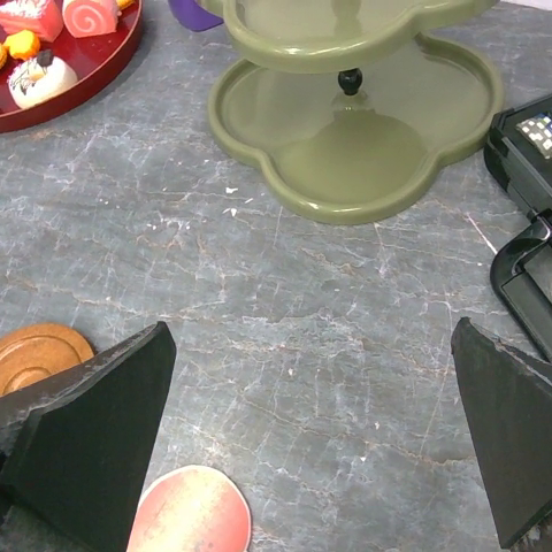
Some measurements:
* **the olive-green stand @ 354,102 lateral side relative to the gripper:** right
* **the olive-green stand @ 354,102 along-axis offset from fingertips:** 35cm
